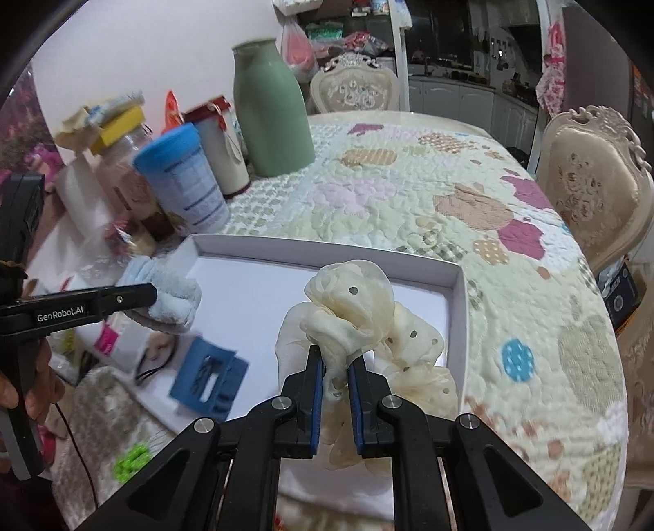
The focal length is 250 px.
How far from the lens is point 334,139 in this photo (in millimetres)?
532

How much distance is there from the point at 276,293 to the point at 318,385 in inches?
7.19

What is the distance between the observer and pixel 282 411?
0.070m

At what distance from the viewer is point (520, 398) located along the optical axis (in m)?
0.154

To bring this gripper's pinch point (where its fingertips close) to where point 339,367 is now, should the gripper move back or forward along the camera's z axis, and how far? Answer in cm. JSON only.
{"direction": "back", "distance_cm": 2.7}

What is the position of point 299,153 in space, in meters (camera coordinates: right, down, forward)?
(-0.057, -0.258, 0.424)

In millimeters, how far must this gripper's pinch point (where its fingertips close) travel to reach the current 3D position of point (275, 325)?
119

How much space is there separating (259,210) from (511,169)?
500 mm

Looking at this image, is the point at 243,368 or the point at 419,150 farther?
the point at 419,150

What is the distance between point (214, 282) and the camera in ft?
0.940

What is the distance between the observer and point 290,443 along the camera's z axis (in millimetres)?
62

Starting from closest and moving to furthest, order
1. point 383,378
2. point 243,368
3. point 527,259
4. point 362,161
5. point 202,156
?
point 383,378 < point 243,368 < point 527,259 < point 202,156 < point 362,161

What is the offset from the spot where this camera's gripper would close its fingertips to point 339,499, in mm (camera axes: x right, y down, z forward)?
(6, 115, 6)

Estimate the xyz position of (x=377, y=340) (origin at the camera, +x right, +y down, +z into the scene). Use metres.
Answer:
(0.020, 0.021, 0.101)

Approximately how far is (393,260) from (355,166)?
270 mm

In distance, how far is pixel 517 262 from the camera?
239 mm

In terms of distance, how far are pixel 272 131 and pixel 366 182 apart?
0.634 feet

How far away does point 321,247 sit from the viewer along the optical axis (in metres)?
0.255

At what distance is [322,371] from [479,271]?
8.79 inches

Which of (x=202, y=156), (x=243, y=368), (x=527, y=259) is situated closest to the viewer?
(x=243, y=368)

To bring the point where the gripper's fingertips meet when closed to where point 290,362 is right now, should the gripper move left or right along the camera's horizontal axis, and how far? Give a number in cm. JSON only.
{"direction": "left", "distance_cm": 2.0}

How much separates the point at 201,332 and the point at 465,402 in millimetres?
261

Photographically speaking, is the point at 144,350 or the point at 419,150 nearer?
the point at 144,350

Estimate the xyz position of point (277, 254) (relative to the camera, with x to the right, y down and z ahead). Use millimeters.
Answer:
(-59, -41, 281)

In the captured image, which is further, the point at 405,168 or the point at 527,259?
the point at 405,168

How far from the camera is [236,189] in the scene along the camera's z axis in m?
0.411

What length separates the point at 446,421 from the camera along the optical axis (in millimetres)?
68
